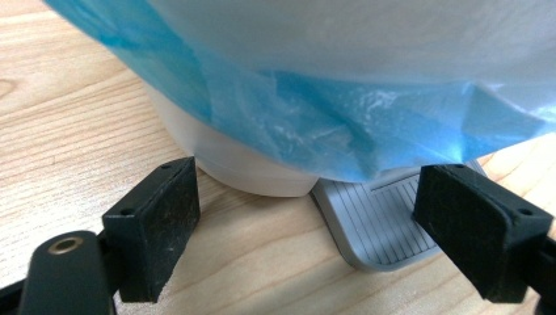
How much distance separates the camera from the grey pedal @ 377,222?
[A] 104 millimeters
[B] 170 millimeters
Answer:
A
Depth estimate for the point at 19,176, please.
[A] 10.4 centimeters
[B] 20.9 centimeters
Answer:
A
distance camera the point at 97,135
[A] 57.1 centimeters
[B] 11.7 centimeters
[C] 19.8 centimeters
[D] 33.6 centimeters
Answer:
B
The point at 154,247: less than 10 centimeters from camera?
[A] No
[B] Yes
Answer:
B
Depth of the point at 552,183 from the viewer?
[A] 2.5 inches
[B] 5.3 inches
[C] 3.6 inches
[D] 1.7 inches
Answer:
B
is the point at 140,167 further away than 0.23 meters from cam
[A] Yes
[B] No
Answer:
B
